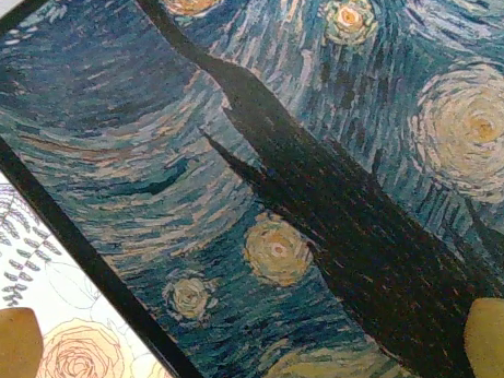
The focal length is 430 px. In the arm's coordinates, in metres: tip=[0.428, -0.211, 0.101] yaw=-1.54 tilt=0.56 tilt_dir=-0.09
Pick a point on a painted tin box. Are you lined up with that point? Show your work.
Painted tin box: pixel (328, 126)
Spot straight below the gripper: (236, 275)
Gap right in the picture ≈ 0.032 m
Gap up in the picture ≈ 0.054 m
Picture right, in the arm's axes = (cos(yaw), sin(yaw)) = (cos(-1.54), sin(-1.54)) = (0.031, -1.000)
Picture up, in the arm's axes = (-sin(yaw), cos(yaw)) = (1.000, 0.031)
Move = gap right × picture right + gap up × picture up = 0.032 × (0.031, -1.000) + 0.054 × (1.000, 0.031) = (0.055, -0.030) m
New position = tip + move = (0.428, -0.211) + (0.055, -0.030) = (0.483, -0.241) m
Length of the move = √(0.055² + (-0.030)²) = 0.063 m
Lined up (within 0.02 m)? 0.063 ≥ 0.02, so no
